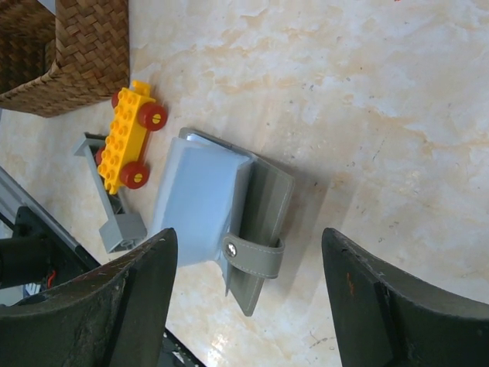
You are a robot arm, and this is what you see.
For the brown woven tray near (40, 40) versus the red wheel near (134, 174), closer to the camera is the red wheel.
The width across the red wheel near (134, 174) works out to 2.8 centimetres.
